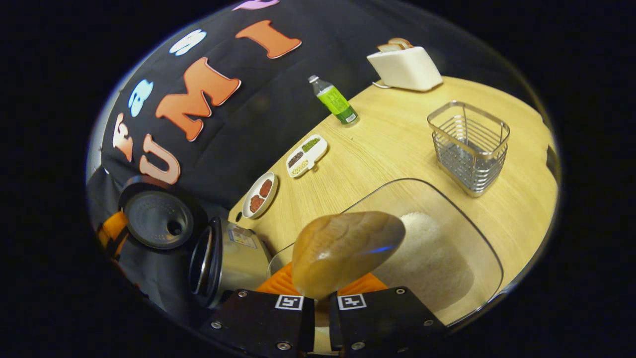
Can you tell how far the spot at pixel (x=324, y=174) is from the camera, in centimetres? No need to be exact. about 39 cm
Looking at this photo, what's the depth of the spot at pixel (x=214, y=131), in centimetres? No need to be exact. about 52 cm
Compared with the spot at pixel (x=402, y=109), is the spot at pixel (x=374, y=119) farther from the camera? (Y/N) Y
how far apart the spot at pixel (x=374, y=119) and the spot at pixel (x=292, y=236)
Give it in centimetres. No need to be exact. about 40 cm
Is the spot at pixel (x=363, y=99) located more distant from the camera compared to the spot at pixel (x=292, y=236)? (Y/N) Y
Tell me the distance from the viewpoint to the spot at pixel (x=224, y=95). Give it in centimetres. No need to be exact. about 44 cm
